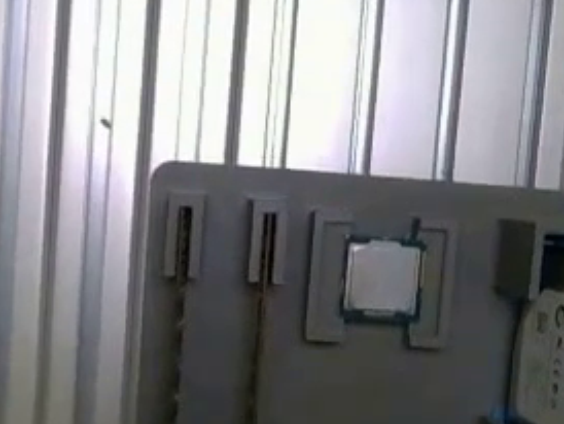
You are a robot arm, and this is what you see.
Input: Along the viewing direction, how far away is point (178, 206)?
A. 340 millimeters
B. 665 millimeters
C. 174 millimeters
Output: A.
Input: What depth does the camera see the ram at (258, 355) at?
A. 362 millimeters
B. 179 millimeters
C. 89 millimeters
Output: A.
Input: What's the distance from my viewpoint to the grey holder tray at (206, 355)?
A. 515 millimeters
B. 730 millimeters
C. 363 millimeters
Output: C.
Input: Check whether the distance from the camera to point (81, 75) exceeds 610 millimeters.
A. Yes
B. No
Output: B.
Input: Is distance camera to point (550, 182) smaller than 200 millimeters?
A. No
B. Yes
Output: A.
